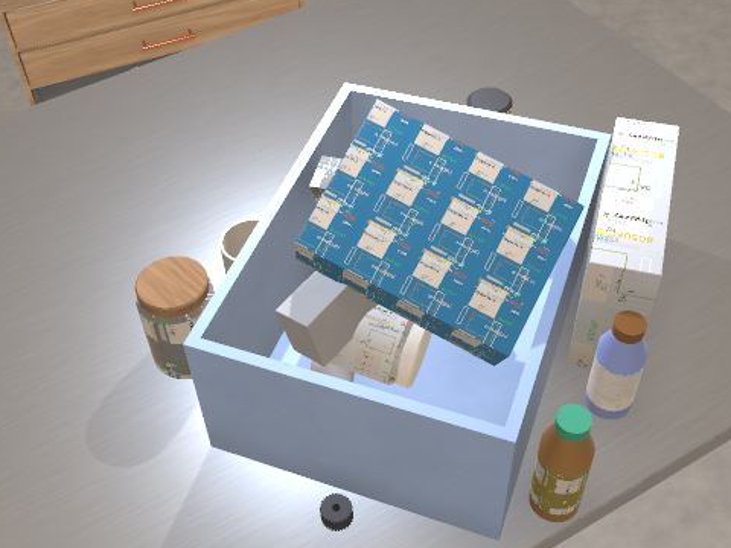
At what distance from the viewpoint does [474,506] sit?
2.804ft

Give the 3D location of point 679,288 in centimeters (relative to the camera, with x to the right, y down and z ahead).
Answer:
(35.5, 1.6, 108.6)

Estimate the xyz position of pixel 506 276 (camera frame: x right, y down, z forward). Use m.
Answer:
(0.123, 0.002, 0.831)

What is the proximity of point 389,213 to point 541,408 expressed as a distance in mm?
289

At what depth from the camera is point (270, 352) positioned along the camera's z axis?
1028 millimetres

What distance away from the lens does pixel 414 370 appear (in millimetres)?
922

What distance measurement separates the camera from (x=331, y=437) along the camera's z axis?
858 mm

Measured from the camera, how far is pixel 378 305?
3.009 ft

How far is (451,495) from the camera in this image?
2.807 feet

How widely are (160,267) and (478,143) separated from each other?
0.377 metres

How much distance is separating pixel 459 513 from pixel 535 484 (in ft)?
0.246

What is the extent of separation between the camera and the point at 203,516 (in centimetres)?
90.7

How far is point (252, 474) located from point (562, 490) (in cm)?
30.1

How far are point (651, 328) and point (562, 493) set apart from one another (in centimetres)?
27.3

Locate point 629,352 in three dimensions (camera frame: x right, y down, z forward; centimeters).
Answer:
(24.7, 7.4, 89.8)

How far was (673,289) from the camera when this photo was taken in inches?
42.71

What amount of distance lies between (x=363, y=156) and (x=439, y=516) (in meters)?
0.345

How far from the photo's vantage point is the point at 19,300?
3.607 ft
